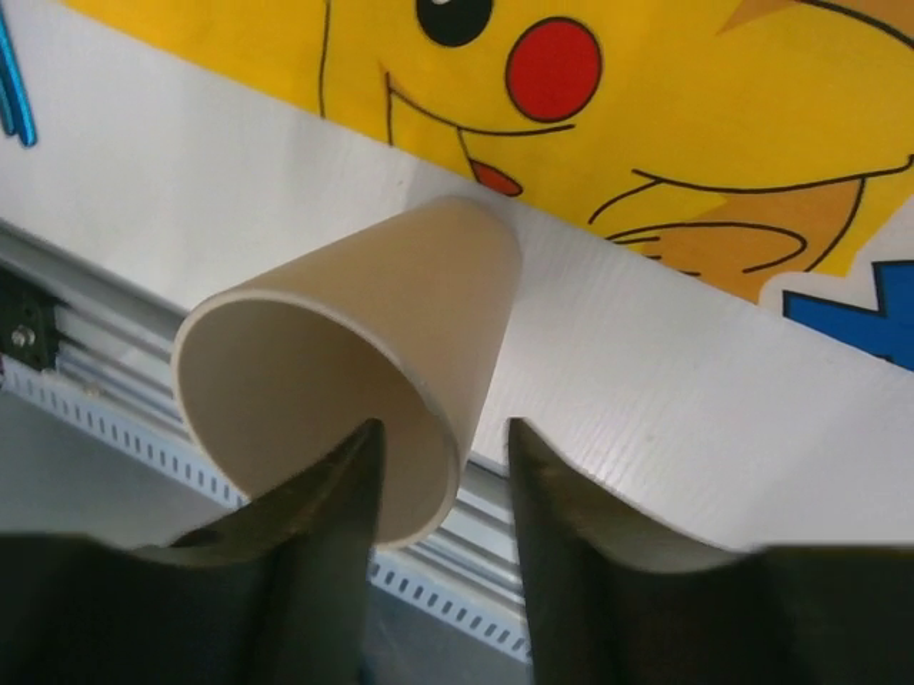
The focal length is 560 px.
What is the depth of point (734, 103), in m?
0.187
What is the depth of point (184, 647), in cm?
4.4
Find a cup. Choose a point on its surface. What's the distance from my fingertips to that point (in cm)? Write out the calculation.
Where the fingertips would meet: at (442, 423), depth: about 14.9 cm
Cup: at (359, 371), depth: about 21.0 cm
Forward = object depth - fingertip depth = 21.0 - 14.9 = 6.1 cm
Right of the fingertips: about -3.3 cm
Down from the fingertips: about -1.1 cm
Total distance = sqrt(forward^2 + right^2 + down^2) = sqrt(6.1^2 + (-3.3)^2 + (-1.1)^2) = 7.0 cm
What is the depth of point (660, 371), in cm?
24.9
